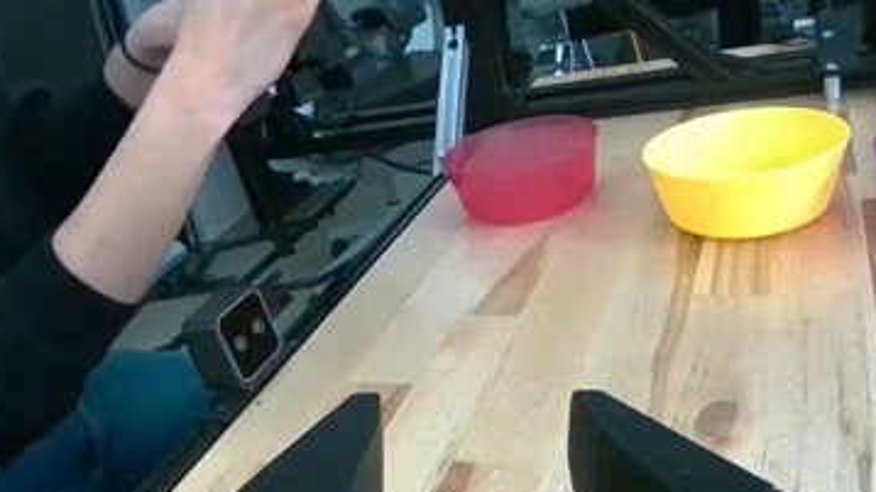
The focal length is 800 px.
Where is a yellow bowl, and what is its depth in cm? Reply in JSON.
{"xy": [720, 182], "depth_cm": 45.4}
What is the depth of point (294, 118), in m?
0.93
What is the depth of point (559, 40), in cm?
88.6
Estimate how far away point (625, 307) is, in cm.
44.6
